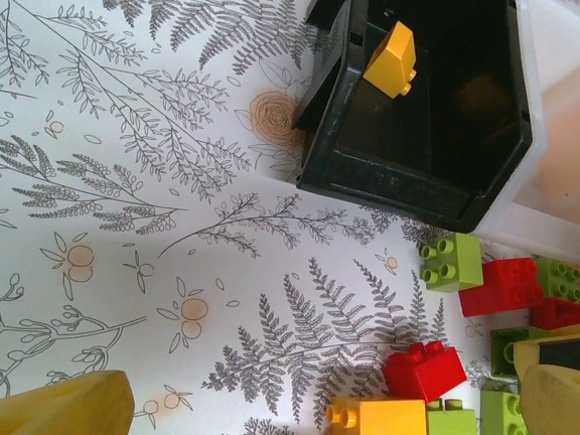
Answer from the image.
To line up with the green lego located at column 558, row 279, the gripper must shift right.
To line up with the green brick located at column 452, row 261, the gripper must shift right.
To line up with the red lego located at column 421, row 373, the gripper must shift right.
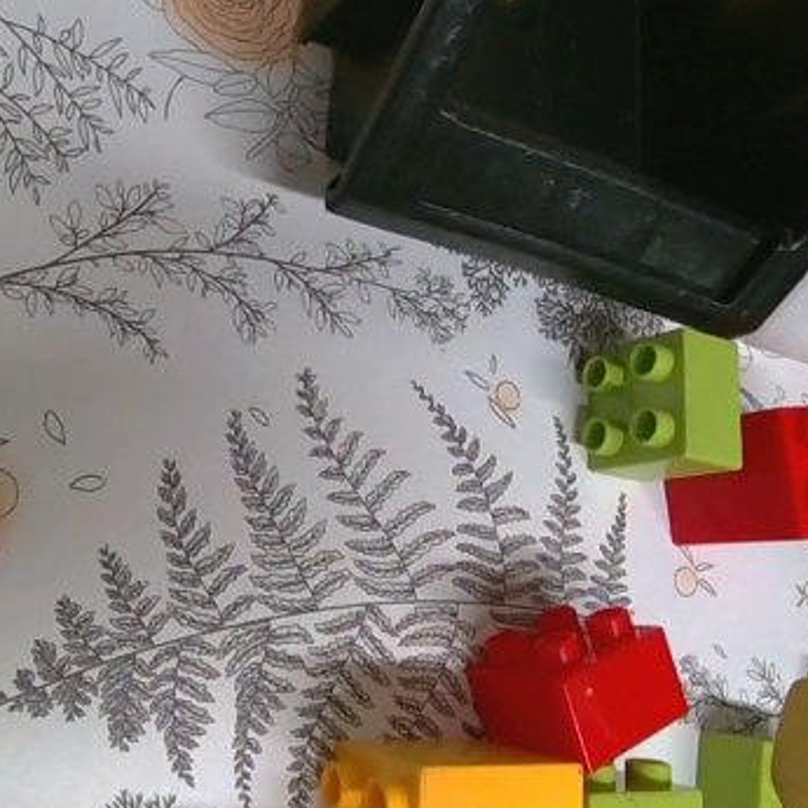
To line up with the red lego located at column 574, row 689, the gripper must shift right.
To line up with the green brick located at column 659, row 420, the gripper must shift right.
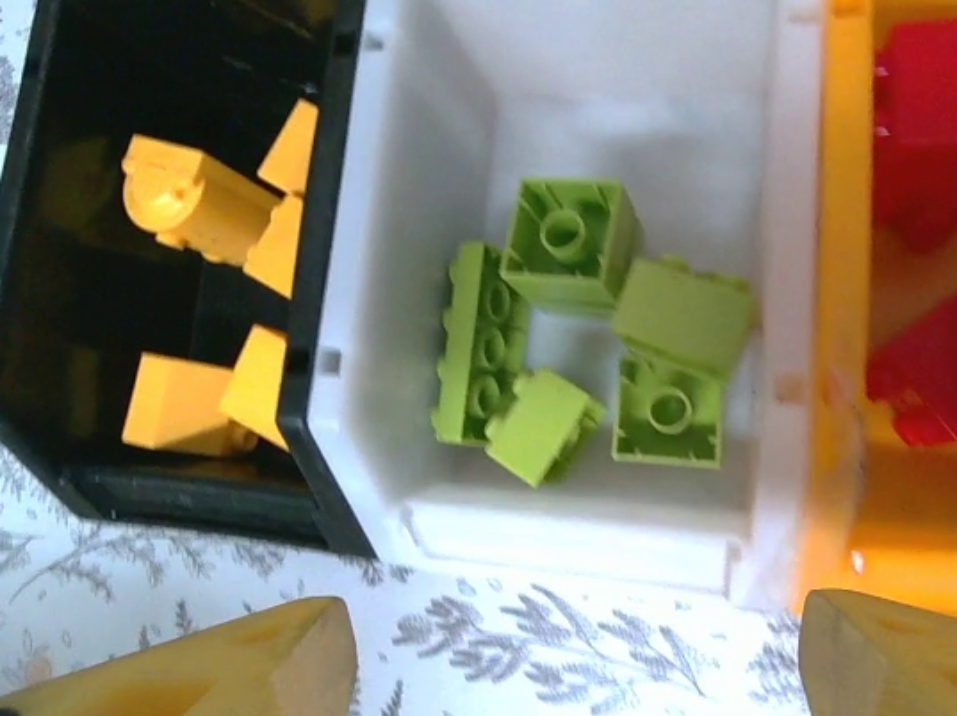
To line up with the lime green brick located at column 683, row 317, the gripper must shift right.
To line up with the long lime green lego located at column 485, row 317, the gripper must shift left.
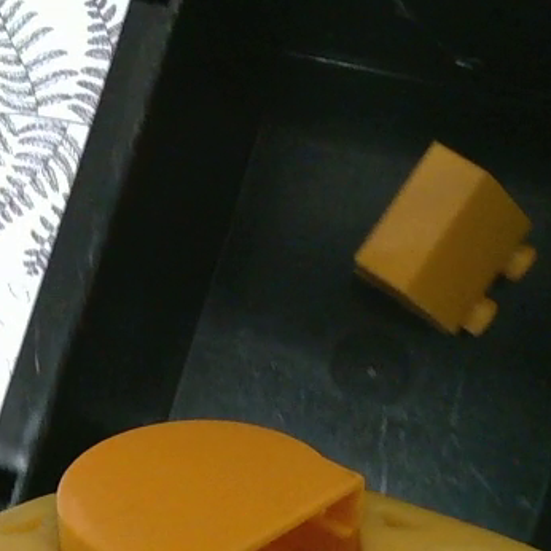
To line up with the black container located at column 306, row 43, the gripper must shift right.
